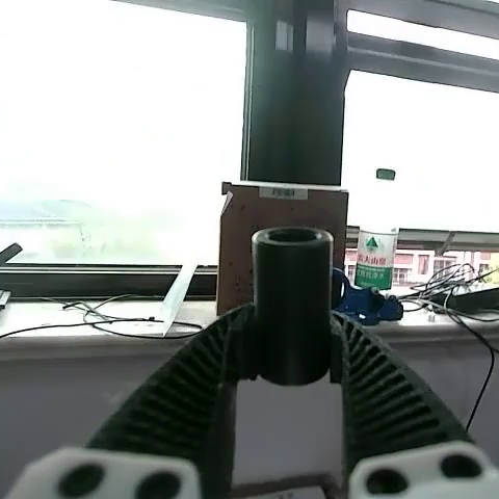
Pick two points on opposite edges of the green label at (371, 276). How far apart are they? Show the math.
Actual size ≈ 5.7 cm
Edges: (356, 275), (391, 279)
Apparent size = √((391 - 356)² + (279 - 275)²) = 35 px
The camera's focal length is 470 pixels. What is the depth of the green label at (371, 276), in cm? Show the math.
Distance = focal length × actual size / apparent size = 470 × 5.7 / 35 = 76.5 cm
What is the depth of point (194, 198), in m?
0.796
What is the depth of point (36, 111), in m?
0.714
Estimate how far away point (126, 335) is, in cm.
59.6
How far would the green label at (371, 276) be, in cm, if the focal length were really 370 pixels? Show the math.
Distance = focal length × actual size / apparent size = 370 × 5.7 / 35 = 60.3 cm
